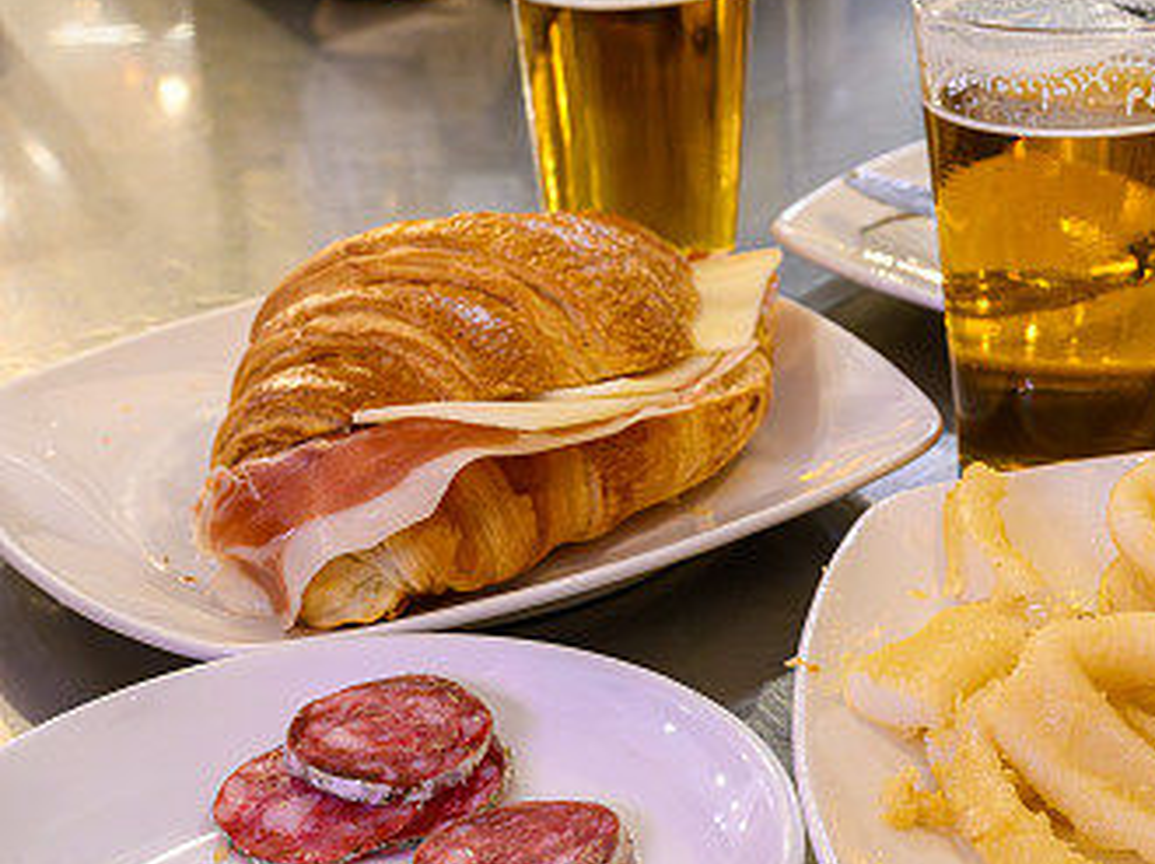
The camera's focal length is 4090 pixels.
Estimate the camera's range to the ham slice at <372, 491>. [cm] 83.9 cm, roughly.
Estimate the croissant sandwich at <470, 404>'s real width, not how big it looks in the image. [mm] Approximately 75 mm.
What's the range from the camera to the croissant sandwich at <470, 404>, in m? About 0.850 m.
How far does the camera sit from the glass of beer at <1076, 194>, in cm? The depth is 88.6 cm.
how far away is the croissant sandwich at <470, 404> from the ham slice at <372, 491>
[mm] Best guess: 28 mm.
